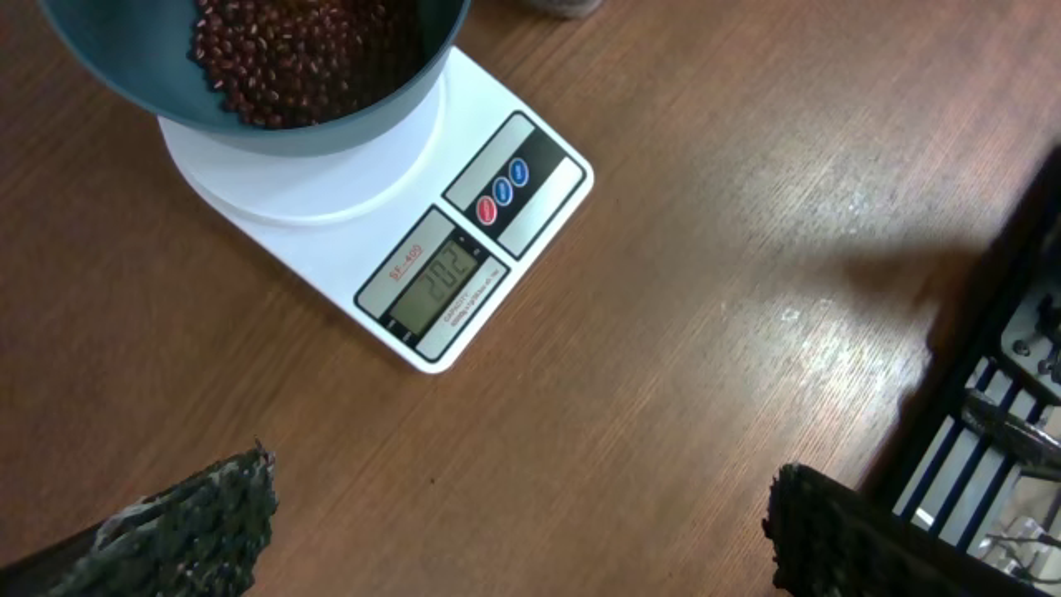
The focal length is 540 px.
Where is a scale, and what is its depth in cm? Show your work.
Position in the image: (410, 221)
Endpoints: (287, 266), (459, 51)
Size in the image = √((459 − 287)² + (266 − 51)²) = 275 px
Real size ≈ 15.1 cm
Depth = focal length × real size ÷ size in the image = 540 × 15.1 ÷ 275 = 29.7 cm
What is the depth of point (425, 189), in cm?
29.1
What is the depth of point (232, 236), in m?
0.295
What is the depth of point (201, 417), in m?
0.283
